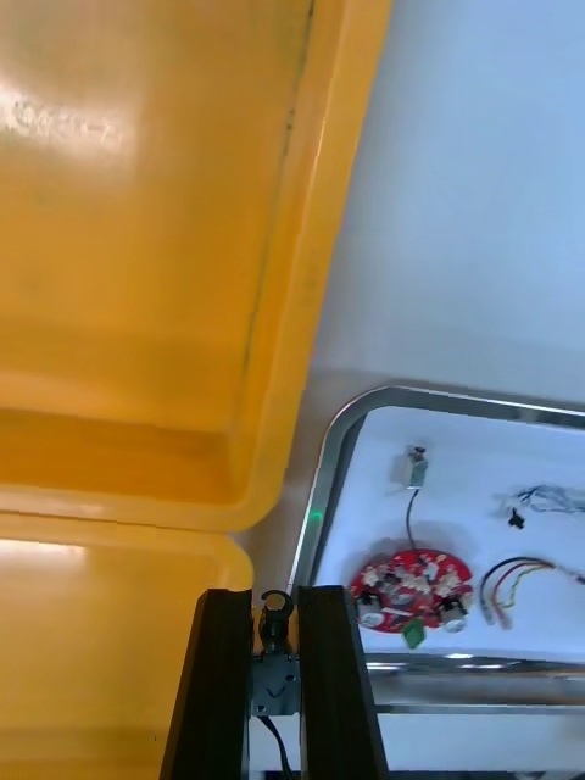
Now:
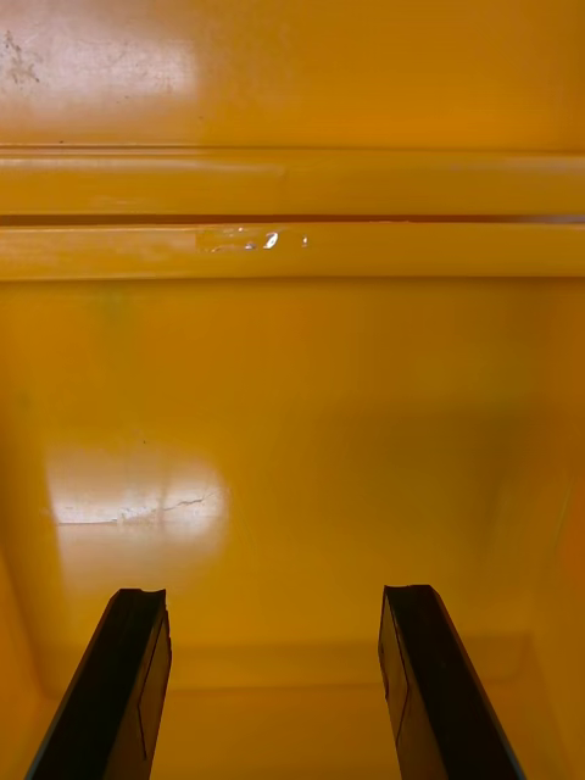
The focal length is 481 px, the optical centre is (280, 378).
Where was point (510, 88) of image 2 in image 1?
[119, 388]
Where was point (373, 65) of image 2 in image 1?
[24, 364]
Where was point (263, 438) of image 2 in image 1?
out of view
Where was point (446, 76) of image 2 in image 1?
[75, 376]
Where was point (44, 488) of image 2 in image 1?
out of view
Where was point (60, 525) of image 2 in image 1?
out of view
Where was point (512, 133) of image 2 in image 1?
[123, 413]
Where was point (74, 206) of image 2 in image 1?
out of view
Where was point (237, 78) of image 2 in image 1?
out of view
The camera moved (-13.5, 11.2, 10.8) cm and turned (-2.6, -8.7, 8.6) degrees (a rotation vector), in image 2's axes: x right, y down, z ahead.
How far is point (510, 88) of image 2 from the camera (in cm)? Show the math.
Same point in image 1: (119, 388)
Lens distortion: small
Corrected for the turn = (119, 388) rotated by (2.6, 8.7, -8.6) degrees = (198, 384)
Parallax in x = 198 - 510 = -312 px
Pixels from centre = 198 - 280 = -82 px
Depth = (focal length × move right - pixels from centre × move ahead) / parallax = (481 × (-13.5) - (-82) × 10.8) / (-312) = (-6493.5 - (-885.6)) / (-312) = -5607.9 / (-312) = 18.0 cm
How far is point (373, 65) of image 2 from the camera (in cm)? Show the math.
Same point in image 1: (24, 364)
Lens distortion: small
Corrected for the turn = (24, 364) rotated by (2.6, 8.7, -8.6) degrees = (110, 375)
Parallax in y = 375 - 65 = 310 px
Pixels from centre = 375 - 378 = -3 px
Depth = (focal length × move down - pixels from centre × move ahead) / parallax = (481 × 11.2 - (-3) × 10.8) / 310 = (5387.2 - (-32.4)) / 310 = 5419.6 / 310 = 17.5 cm
